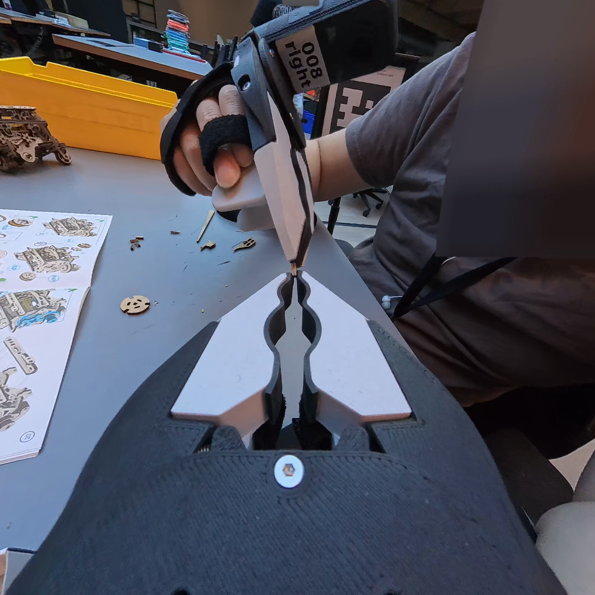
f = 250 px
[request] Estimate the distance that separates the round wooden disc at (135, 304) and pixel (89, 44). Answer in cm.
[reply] 180.9 cm
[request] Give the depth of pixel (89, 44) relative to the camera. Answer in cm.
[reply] 122.4 cm
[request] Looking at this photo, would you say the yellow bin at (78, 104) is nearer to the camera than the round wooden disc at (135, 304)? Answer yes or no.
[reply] No
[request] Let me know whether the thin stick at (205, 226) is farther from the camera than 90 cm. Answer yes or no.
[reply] No
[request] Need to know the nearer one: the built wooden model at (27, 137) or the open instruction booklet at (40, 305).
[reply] The open instruction booklet
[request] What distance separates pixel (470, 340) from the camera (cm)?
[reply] 31.6 cm
